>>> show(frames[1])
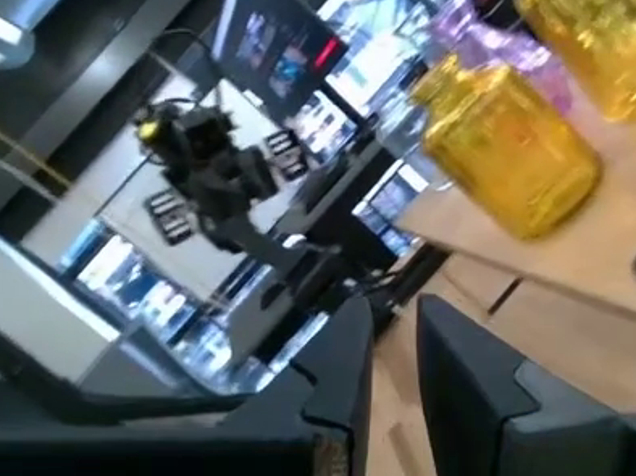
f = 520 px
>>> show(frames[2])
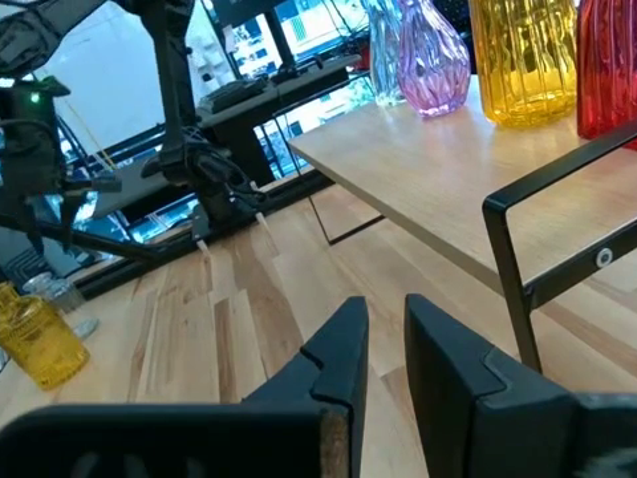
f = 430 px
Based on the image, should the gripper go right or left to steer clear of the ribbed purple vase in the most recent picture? left
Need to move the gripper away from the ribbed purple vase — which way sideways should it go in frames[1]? left
